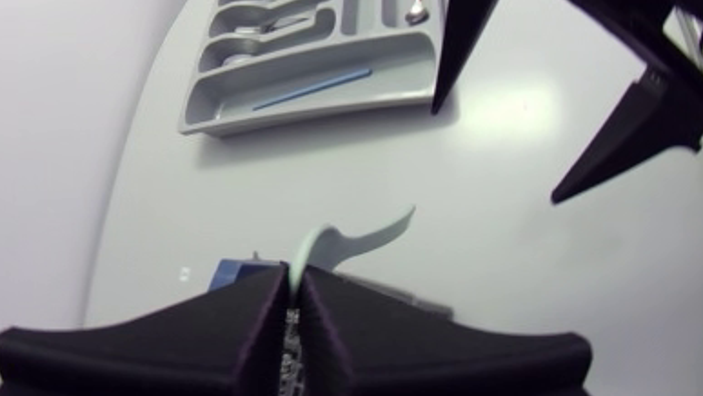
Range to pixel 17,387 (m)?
0.03 m.
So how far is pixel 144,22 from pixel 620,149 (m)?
Somewhere around 0.88 m.
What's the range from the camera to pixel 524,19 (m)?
Estimated at 0.39 m.
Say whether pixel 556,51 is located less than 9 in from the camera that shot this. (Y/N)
N
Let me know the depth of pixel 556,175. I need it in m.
About 0.34 m from the camera.
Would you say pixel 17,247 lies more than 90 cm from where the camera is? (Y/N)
N
